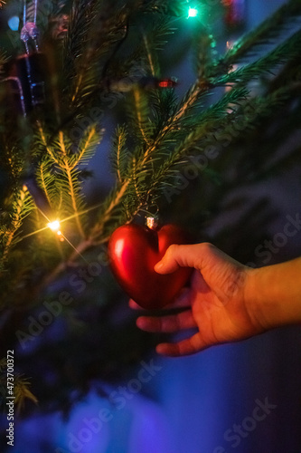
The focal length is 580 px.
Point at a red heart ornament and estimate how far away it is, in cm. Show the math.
Position in the image: (142, 262)
Edge pixels: (130, 224), (163, 306)
Span in the image = √((163 − 130)² + (306 − 224)²) = 88 px
Real span ≈ 6.5 cm
Depth = focal length × real span / span in the image = 580 × 6.5 / 88 = 42.8 cm
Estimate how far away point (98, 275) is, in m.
0.53
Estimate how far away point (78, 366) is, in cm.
50.5
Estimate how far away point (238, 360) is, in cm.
60.2
